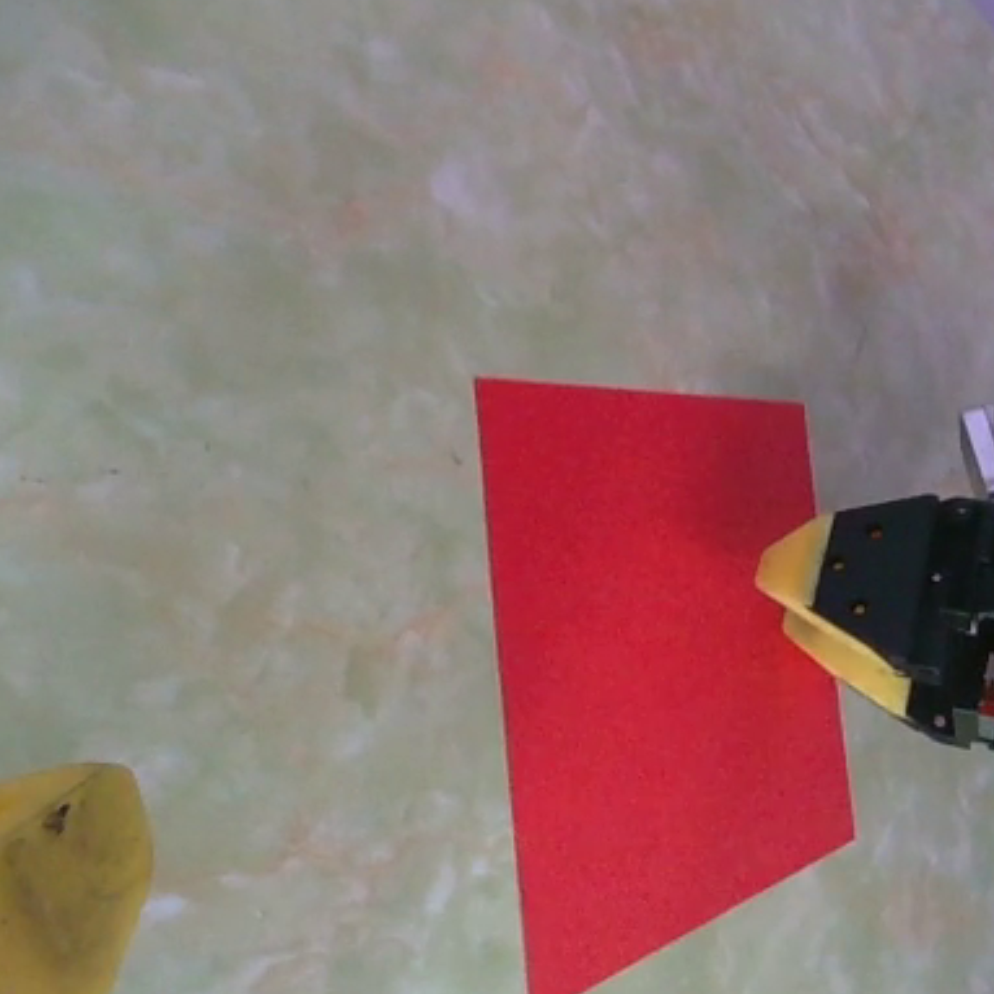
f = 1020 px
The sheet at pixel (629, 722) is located 27.1 cm from the end effector's fingertips.
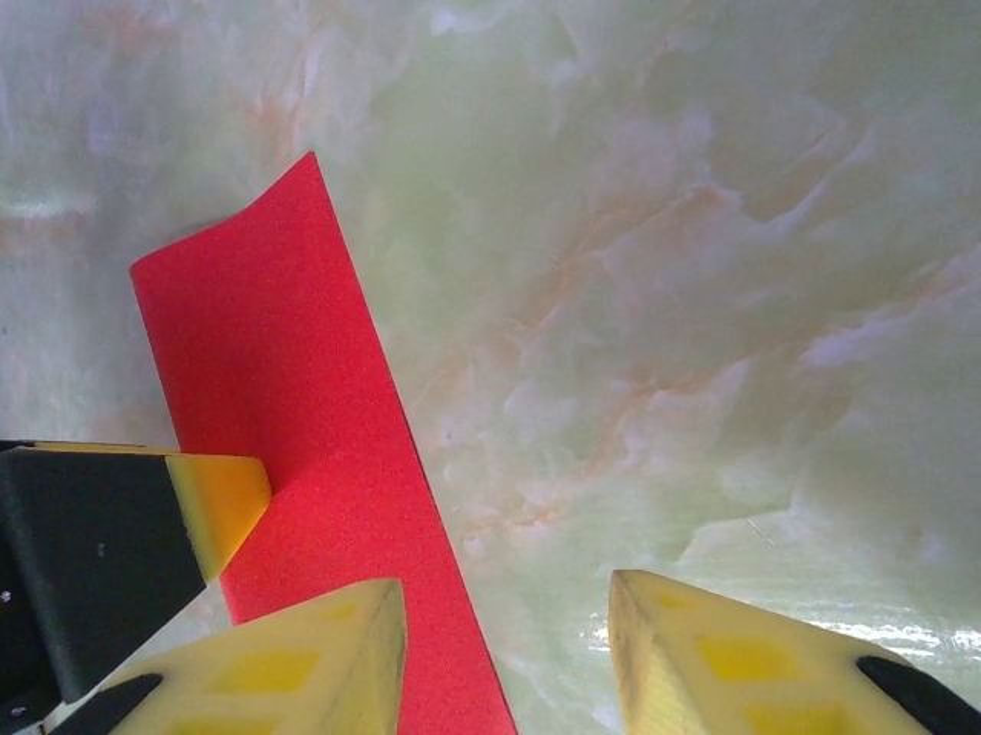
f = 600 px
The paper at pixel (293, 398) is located 12.2 cm from the end effector's fingertips.
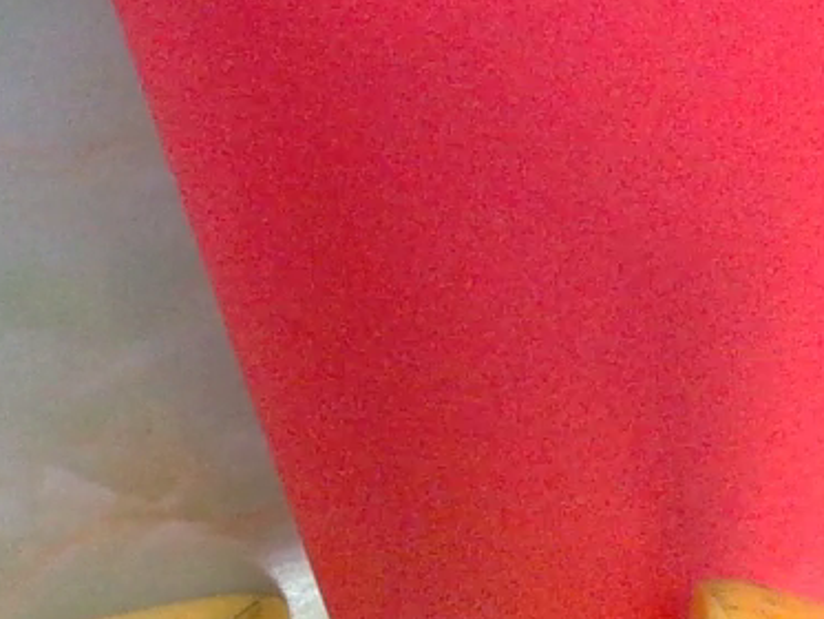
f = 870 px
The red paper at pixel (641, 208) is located 4.3 cm from the end effector's fingertips.
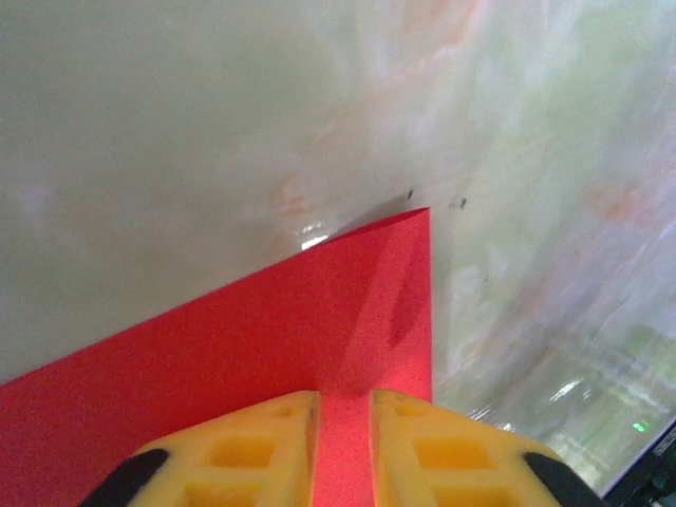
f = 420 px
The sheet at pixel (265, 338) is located 2.8 cm from the end effector's fingertips.
